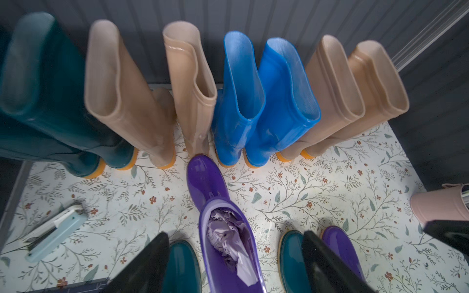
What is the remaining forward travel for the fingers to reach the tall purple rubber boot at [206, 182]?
23.3 centimetres

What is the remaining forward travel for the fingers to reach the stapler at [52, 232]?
15.9 centimetres

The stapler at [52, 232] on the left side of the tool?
yes

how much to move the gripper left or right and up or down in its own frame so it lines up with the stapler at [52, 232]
36.5 centimetres to the left, 20.6 centimetres down

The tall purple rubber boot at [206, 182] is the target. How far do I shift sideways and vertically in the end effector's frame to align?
6.4 centimetres to the left, 14.8 centimetres down

